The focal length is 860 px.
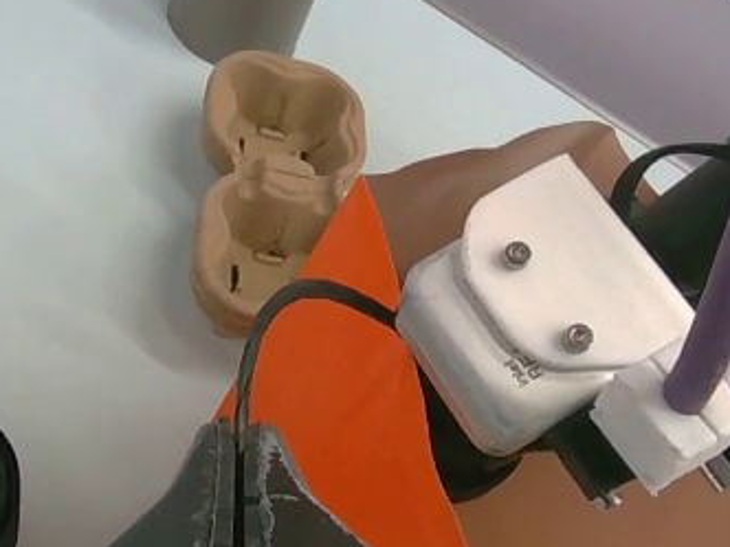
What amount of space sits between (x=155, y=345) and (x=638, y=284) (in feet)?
1.22

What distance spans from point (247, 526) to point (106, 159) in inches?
20.03

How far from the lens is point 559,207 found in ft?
0.61

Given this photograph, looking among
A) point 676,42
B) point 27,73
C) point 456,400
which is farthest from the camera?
point 676,42

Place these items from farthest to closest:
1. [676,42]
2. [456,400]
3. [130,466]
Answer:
[676,42] > [130,466] > [456,400]

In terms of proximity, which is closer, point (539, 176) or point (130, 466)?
point (539, 176)

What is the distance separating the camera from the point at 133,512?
43.5 cm

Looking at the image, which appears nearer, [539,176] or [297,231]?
[539,176]

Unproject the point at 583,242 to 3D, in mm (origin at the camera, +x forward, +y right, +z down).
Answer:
(180, 43, -6)

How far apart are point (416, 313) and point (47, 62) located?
0.50m

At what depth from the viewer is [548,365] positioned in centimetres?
16.8

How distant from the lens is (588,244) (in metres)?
0.18

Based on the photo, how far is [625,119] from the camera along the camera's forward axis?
88.7 centimetres

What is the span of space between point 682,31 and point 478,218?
712 millimetres

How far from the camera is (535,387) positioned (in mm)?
168

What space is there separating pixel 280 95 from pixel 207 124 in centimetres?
7.1

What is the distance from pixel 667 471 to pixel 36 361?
38.9 centimetres

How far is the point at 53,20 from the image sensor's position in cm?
62.4

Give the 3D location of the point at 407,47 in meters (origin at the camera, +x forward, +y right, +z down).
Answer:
(0.765, 0.034, -0.193)

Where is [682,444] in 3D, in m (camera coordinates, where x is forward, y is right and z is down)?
(0.152, 0.054, 0.029)

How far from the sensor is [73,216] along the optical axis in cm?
53.0

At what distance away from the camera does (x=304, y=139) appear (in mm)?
607

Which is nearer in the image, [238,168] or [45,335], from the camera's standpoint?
[45,335]
